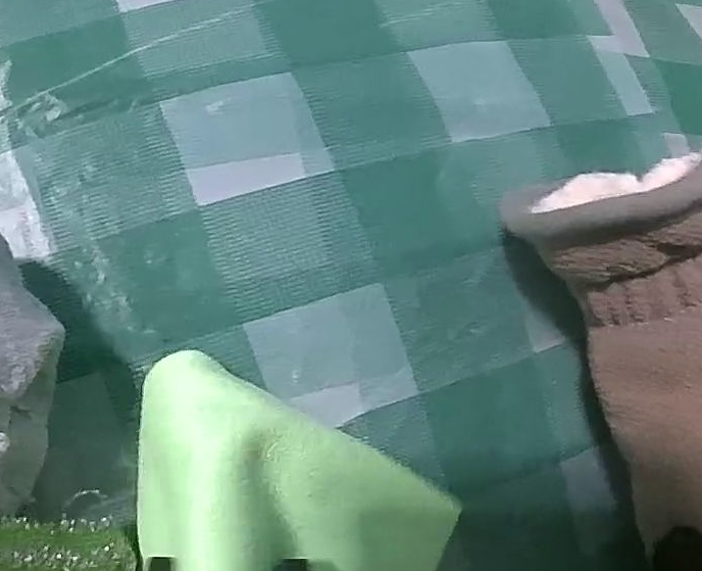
(1) How far back from the lens is the surface at (x=446, y=50)?
Solution: About 17.5 centimetres
(2) 30 centimetres: is the checked tablecloth seen at (x=329, y=84) farther than that from the camera?
Solution: No
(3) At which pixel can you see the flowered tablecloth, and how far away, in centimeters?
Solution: I don't see any flowered tablecloth in this image.
(4) At which pixel can you see the light green cloth, and how far away, in centimeters?
Solution: (x=257, y=482), 10.9 centimetres
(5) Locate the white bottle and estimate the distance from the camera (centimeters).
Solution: I can't see the white bottle here.
(6) Need depth of the surface at (x=104, y=133) from the camera.
Solution: About 14.4 centimetres
